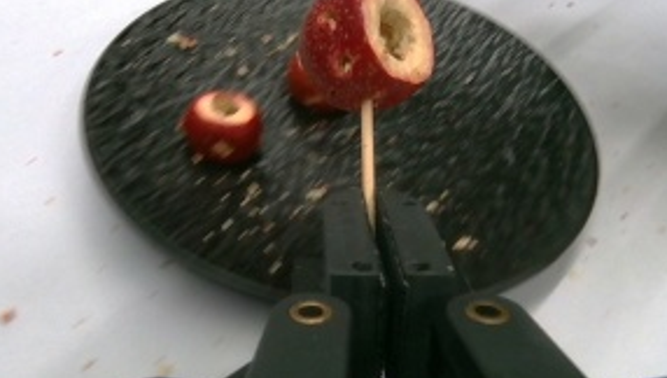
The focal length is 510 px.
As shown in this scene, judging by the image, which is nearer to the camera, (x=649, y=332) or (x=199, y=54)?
(x=649, y=332)

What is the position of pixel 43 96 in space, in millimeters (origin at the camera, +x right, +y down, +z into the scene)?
(-129, -41, 222)

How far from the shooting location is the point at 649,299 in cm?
18.8

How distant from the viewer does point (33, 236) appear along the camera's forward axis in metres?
0.174

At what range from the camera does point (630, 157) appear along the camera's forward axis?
24.3cm

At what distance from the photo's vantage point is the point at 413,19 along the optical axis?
9.4cm

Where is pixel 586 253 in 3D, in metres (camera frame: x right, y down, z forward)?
(0.099, 0.025, 0.200)

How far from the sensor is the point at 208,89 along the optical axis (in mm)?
221

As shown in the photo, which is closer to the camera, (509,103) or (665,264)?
(665,264)

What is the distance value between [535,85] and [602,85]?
0.070 m

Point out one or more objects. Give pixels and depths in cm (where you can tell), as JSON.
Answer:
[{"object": "thin wooden skewer", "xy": [364, 157]}, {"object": "red cored fruit", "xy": [367, 38], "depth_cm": 8.7}, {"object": "black round plate", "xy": [500, 157], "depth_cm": 21.3}]

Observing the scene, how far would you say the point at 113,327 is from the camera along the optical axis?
0.508ft

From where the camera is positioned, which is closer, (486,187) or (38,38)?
(486,187)

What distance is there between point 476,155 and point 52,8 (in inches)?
9.18

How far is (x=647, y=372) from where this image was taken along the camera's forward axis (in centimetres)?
16.8

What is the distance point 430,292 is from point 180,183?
0.124 m

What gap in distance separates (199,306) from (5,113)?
130 mm

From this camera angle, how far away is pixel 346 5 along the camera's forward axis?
0.088 m
